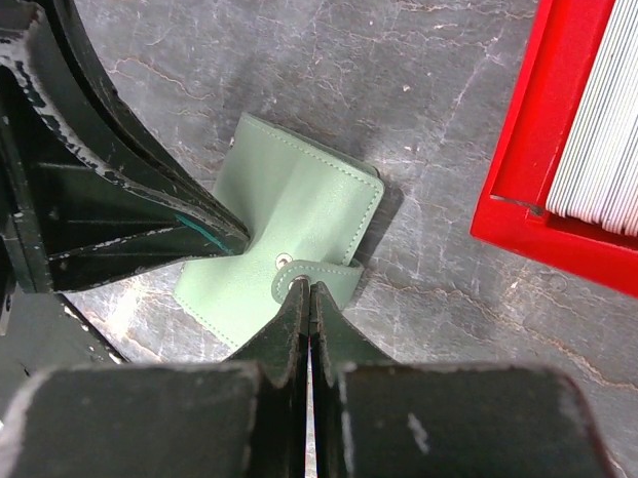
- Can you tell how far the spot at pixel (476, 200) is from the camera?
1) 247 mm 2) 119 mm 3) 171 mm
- 3
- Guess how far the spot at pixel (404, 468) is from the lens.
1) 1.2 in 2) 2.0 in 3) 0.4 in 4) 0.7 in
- 1
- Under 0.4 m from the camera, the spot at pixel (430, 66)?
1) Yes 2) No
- 1
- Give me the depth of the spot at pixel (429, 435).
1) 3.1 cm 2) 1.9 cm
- 1
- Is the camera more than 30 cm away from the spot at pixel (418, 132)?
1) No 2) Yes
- 1
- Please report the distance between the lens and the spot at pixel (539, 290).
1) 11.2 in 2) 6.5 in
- 2
